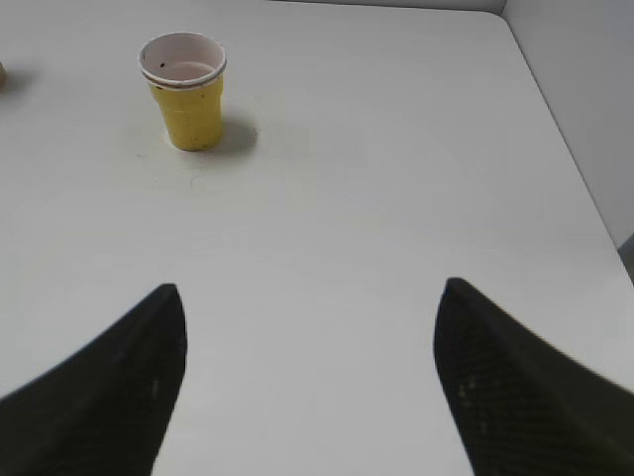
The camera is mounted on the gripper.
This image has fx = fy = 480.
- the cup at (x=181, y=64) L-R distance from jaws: left by 0.110 m
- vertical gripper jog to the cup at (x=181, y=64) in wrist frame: up by 0.019 m
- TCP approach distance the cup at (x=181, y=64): 0.352 m
